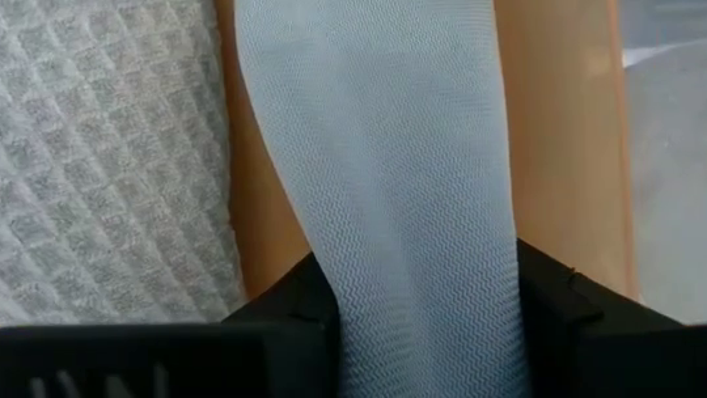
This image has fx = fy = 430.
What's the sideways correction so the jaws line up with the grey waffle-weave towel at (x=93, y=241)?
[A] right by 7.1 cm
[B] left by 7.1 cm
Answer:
[B] left by 7.1 cm
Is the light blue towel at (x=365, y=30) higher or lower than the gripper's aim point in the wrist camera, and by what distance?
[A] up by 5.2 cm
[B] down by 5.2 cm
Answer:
[A] up by 5.2 cm
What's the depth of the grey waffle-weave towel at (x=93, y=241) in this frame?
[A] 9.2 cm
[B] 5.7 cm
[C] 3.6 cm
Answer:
[A] 9.2 cm
